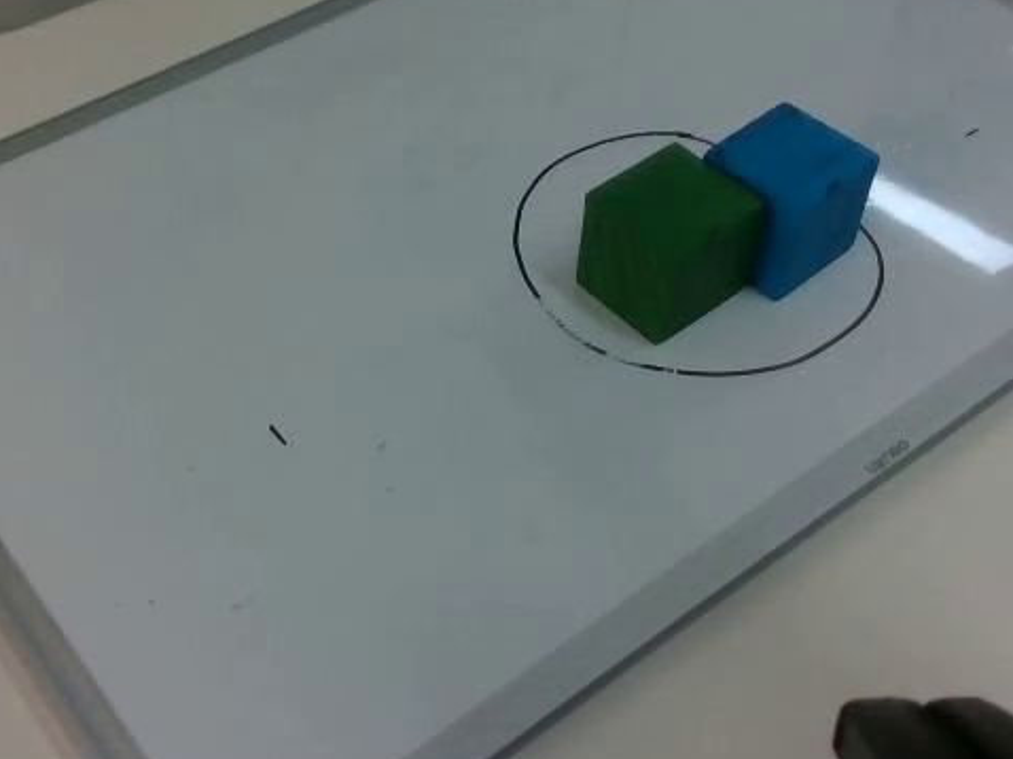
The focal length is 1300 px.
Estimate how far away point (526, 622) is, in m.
0.445
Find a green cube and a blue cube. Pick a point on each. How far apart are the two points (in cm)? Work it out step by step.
Green cube: at (672, 227), depth: about 50.0 cm
Blue cube: at (810, 174), depth: about 51.5 cm
Gap across the image: about 6.1 cm
Depth gap = 51.5 - 50.0 = 1.5 cm
Straight-line distance = sqrt(gap across the image^2 + depth gap^2) = sqrt(6.1^2 + 1.5^2) = 6.3 cm
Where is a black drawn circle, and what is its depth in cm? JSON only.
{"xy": [880, 276], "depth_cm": 54.9}
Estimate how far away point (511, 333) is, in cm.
53.5
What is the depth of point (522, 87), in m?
0.647
